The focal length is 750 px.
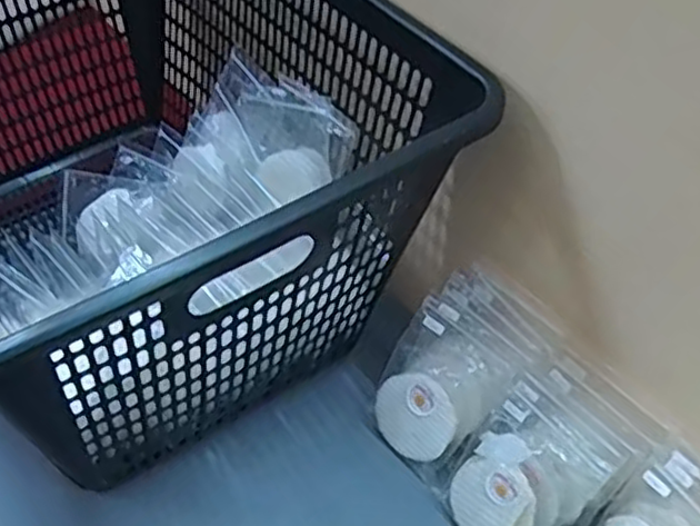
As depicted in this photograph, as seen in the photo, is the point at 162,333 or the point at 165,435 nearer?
the point at 162,333

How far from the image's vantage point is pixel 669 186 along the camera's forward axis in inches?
39.54

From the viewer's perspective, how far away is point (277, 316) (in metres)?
0.556

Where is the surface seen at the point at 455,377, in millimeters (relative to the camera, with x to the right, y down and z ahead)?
(86, 98, 655)

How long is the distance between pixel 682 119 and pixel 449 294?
476 millimetres

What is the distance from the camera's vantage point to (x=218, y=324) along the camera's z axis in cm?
50.8

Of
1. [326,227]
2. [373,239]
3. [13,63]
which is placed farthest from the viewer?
[13,63]

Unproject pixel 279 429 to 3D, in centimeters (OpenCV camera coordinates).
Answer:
(-6.6, 15.5, 69.0)

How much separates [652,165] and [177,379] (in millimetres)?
713

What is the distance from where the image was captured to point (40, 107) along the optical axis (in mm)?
892

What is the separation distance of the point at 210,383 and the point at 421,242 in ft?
0.860

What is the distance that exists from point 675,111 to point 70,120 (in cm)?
73.5

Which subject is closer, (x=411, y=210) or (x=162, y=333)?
(x=162, y=333)

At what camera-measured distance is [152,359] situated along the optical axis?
490 mm

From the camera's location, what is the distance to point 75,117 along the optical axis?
0.922 metres

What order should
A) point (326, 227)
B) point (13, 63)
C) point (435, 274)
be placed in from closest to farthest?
1. point (326, 227)
2. point (435, 274)
3. point (13, 63)

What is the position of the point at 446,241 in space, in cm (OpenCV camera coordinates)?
(8.2, -1.7, 70.0)

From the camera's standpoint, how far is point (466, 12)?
1.065m

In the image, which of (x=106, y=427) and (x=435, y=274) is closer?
(x=106, y=427)

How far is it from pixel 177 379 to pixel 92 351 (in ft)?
0.352

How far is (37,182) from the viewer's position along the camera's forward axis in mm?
901

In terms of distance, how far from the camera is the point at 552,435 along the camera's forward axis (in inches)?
23.54

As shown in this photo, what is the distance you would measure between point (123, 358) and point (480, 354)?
0.307 metres
